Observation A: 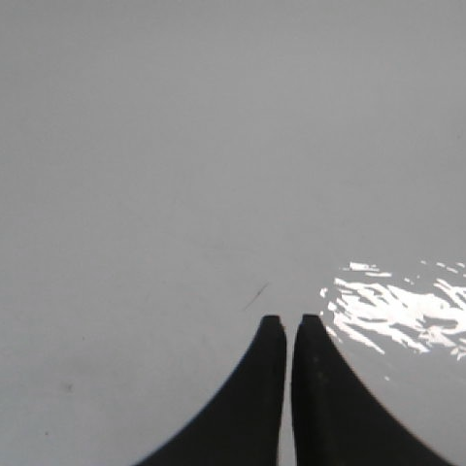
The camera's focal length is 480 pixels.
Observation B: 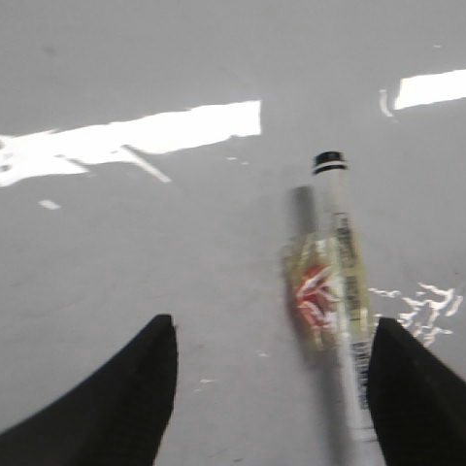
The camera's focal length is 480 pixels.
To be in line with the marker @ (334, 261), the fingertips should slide 0.024 m right.
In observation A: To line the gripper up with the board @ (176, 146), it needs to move 0.065 m left.
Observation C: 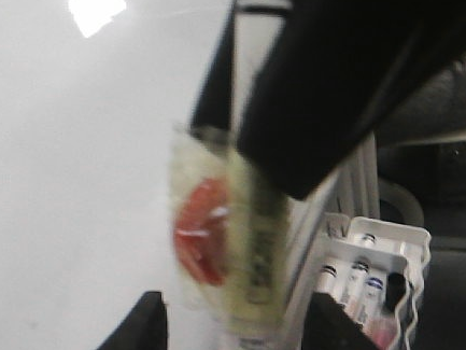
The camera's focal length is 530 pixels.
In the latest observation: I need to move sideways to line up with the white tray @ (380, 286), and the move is 0.126 m right.
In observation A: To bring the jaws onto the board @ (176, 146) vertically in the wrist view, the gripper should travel 0.011 m up.
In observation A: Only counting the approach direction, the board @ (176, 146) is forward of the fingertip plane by 0.179 m.
